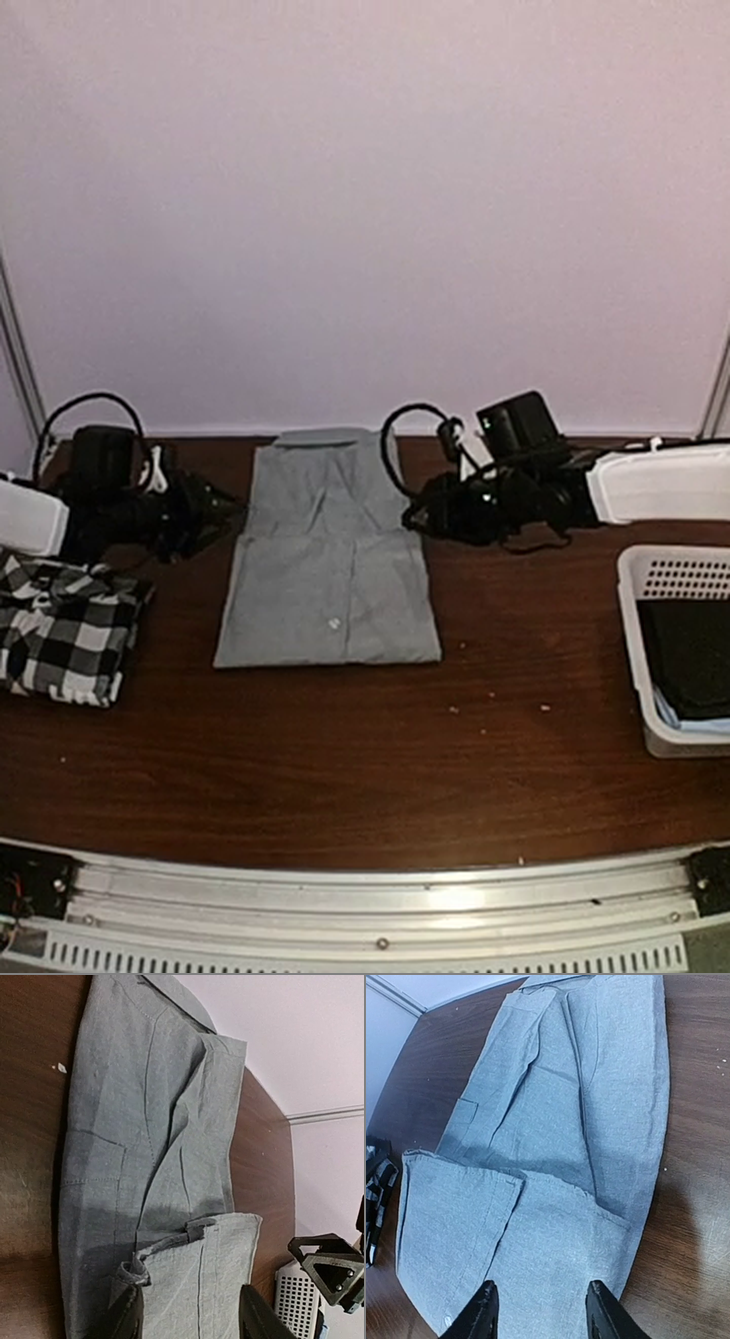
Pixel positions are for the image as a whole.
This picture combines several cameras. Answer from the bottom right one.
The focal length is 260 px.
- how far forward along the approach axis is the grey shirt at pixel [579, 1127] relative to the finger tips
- 12.1 centimeters or so.
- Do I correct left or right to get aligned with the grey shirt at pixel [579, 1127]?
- It's right for the grey shirt at pixel [579, 1127].
